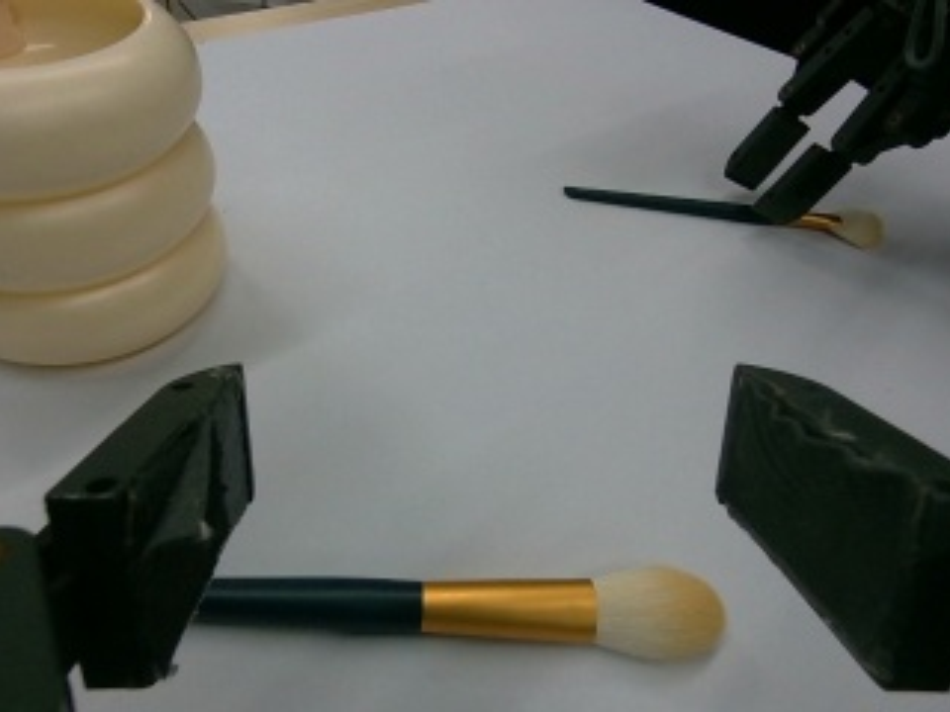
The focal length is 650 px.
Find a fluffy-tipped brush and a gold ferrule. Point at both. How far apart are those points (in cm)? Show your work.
Fluffy-tipped brush: at (645, 612), depth ~ 16.6 cm
Gold ferrule: at (482, 609), depth ~ 16.5 cm
Gap in the image plane ~ 4.2 cm
Depth gap = 16.6 - 16.5 = 0.1 cm
Distance = sqrt(gap in the image plane**2 + depth gap**2) = sqrt(4.2**2 + 0.1**2) = 4.2 cm
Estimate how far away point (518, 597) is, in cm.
16.7
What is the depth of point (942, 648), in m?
0.068
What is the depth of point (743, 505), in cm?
9.3
